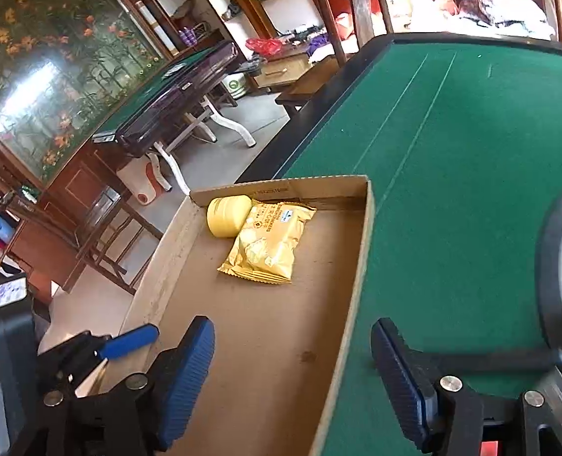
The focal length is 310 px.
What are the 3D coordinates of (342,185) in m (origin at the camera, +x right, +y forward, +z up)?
(0.052, 0.254, 0.036)

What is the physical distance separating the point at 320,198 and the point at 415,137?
0.435 feet

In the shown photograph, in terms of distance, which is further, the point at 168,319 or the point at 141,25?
the point at 141,25

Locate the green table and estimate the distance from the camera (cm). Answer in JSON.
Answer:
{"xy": [470, 149], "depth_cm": 25.1}

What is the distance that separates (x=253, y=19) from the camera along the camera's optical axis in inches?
89.57

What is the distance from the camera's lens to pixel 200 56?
4.950ft

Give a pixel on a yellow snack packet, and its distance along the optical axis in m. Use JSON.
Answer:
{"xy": [264, 245], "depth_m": 0.248}

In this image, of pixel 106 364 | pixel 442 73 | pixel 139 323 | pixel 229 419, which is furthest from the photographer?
pixel 442 73

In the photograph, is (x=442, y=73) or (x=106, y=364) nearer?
(x=106, y=364)

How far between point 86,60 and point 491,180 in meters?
3.14

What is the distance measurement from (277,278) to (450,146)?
21.4 centimetres

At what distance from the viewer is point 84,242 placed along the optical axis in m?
1.42

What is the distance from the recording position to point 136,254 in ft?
6.17

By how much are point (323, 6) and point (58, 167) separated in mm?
2543

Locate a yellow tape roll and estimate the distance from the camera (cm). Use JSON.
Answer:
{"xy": [227, 216], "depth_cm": 27.6}

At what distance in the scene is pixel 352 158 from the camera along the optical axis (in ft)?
1.05

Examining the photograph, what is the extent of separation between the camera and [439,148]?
0.27 m

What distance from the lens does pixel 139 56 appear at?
246.8cm

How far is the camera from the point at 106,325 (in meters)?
1.60

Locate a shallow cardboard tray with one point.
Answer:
[359,258]

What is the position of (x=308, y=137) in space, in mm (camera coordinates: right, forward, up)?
(34, 377, 115)
